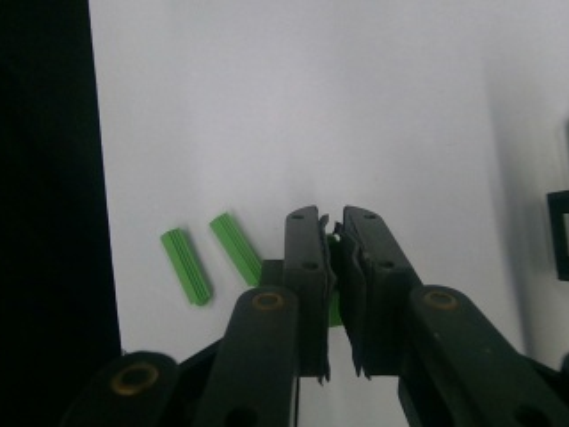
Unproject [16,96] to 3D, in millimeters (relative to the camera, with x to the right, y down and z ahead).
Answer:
(-163, -71, 239)

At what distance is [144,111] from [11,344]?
16.4cm

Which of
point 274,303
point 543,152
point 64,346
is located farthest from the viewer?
point 64,346

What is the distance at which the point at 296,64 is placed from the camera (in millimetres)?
127

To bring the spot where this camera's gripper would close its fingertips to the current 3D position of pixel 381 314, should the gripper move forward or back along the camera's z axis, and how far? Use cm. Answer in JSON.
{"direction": "back", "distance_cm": 3.9}

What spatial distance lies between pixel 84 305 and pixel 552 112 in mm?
241

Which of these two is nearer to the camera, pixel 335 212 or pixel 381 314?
pixel 381 314

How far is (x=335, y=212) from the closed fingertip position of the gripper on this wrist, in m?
0.015

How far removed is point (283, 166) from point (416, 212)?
0.149 ft

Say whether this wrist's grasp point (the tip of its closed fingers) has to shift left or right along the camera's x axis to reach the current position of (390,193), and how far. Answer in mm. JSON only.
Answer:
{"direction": "right", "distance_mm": 22}

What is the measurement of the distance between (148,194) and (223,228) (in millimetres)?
28

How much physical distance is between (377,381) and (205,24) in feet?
0.427

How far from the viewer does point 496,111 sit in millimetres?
123

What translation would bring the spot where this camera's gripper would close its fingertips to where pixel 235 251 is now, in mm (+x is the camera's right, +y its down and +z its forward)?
(-28, 6, 11)

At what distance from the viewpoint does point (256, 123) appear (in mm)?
128

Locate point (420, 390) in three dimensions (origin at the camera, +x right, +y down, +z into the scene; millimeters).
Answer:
(23, 30, 65)

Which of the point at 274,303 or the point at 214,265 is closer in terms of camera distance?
the point at 274,303

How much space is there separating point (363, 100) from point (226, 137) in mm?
47

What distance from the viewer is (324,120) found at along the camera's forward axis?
0.414 ft

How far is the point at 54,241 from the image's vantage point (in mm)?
230

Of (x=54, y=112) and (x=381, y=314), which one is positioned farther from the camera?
(x=54, y=112)

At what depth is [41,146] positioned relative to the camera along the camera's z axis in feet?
0.774

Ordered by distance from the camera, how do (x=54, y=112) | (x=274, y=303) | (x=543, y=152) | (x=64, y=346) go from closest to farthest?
(x=274, y=303), (x=543, y=152), (x=64, y=346), (x=54, y=112)

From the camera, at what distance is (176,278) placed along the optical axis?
0.419 feet

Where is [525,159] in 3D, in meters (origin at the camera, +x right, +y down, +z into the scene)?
(0.078, -0.018, 0.122)

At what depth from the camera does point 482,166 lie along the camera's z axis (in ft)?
0.401

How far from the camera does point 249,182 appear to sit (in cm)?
12.7
